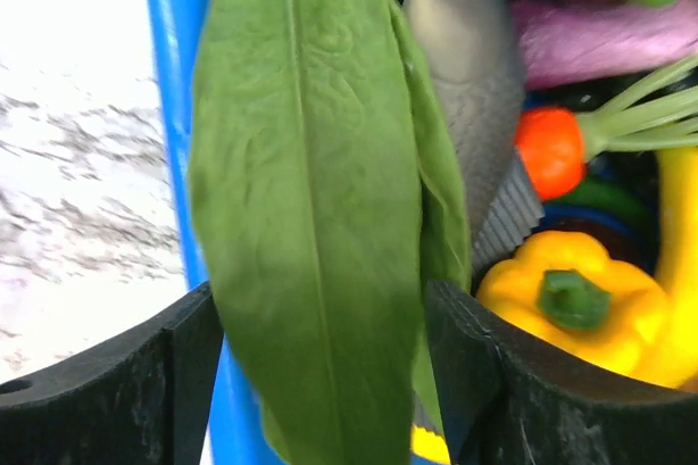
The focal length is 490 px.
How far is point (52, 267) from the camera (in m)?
0.302
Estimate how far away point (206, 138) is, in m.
0.137
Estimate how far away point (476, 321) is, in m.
0.107
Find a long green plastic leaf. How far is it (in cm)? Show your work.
Location: (304, 167)
Edge pixels: (193, 225), (420, 225)
Apparent size = 420 - 193 = 227 px
Actual size: about 6.3 cm
Depth = focal length * actual size / apparent size = 490 * 6.3 / 227 = 13.6 cm
